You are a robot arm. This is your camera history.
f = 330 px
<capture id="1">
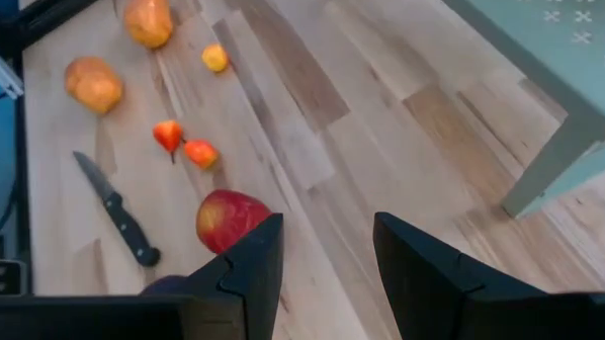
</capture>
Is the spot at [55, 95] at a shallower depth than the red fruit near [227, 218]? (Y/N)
N
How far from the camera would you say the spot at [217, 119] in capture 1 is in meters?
0.38 m
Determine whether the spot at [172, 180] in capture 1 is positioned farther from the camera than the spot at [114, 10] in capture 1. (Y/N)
N
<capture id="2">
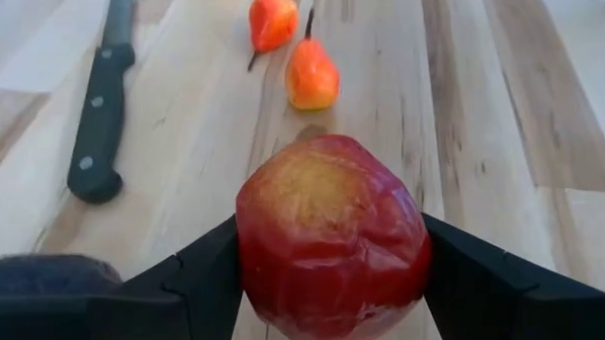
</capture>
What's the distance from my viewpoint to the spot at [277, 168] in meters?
0.09 m
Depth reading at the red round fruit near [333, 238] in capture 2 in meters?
0.08 m
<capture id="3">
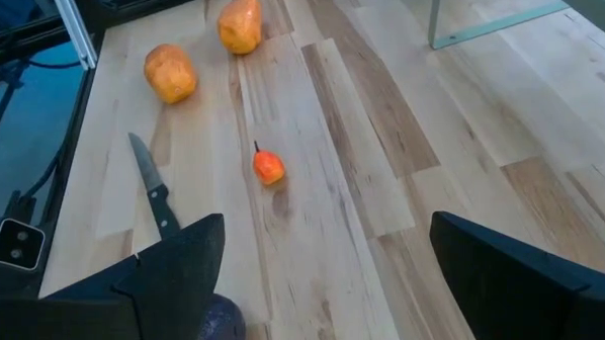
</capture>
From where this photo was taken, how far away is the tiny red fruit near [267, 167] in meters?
0.31 m
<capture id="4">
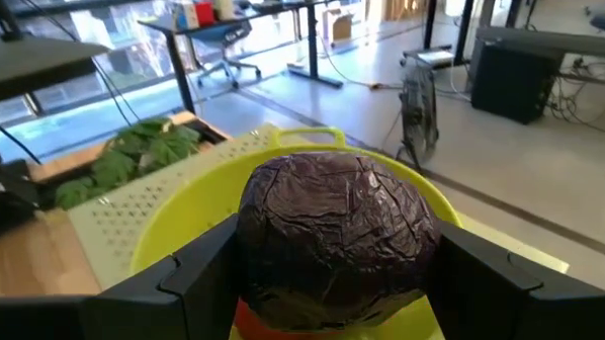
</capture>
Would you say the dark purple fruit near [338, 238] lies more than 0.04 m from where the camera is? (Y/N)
Y
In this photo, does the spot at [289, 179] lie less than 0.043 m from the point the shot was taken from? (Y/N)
N
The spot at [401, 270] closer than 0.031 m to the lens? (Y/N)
N
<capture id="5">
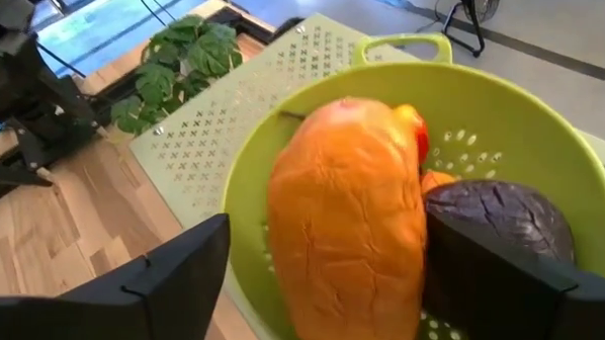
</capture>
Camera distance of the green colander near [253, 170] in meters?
0.17 m
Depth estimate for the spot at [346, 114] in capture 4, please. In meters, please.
2.71 m
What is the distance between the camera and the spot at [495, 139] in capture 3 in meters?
0.30 m
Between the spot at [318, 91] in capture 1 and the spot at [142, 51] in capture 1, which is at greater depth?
The spot at [142, 51] in capture 1
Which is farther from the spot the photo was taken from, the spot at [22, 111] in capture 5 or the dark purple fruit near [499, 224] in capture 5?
The spot at [22, 111] in capture 5
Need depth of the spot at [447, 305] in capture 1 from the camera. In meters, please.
0.06 m
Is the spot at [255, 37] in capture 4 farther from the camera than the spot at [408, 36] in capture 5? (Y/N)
Y
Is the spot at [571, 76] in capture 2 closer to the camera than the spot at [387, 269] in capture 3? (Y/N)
Y
